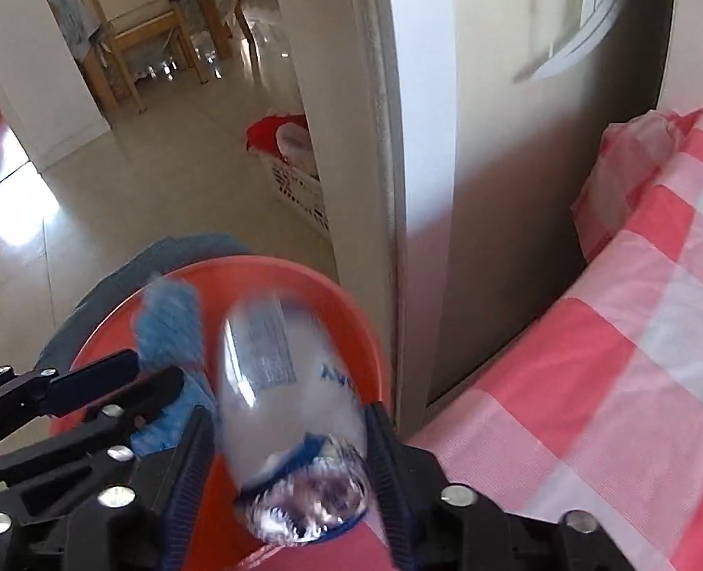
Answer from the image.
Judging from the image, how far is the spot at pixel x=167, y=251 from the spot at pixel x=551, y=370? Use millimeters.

321 millimeters

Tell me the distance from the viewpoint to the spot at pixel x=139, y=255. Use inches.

13.4 inches

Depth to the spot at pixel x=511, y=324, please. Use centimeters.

68.3 centimeters

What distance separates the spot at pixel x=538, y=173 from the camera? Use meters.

0.449 meters

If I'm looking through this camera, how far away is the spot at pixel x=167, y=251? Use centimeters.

34.9 centimeters

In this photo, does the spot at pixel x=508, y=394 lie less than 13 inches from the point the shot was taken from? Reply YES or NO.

YES

